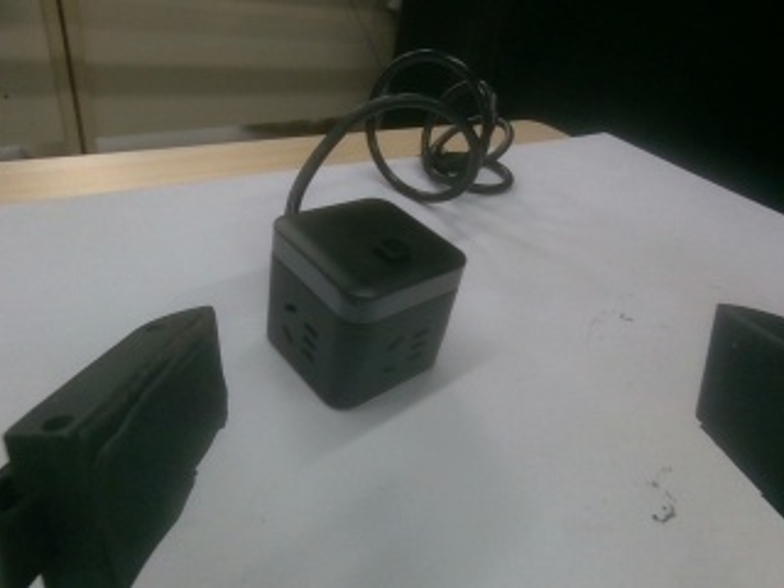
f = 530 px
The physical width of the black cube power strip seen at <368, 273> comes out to 0.072 m.
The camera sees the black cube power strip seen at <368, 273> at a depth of 0.186 m.
